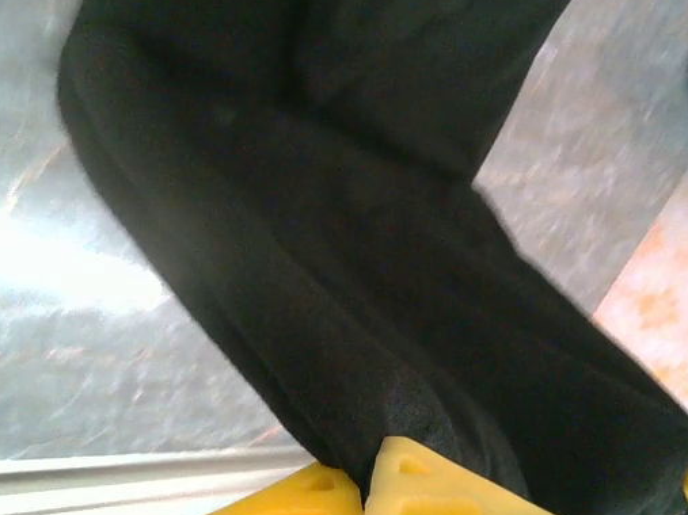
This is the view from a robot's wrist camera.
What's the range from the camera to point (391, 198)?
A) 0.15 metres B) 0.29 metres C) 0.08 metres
B
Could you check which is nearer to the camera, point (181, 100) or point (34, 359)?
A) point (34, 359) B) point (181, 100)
B
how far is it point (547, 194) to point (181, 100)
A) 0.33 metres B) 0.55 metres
A
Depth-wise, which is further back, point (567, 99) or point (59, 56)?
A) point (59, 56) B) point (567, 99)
B
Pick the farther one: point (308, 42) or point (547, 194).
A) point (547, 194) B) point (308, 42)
A
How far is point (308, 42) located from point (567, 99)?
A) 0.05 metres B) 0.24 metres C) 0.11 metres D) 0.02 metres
B
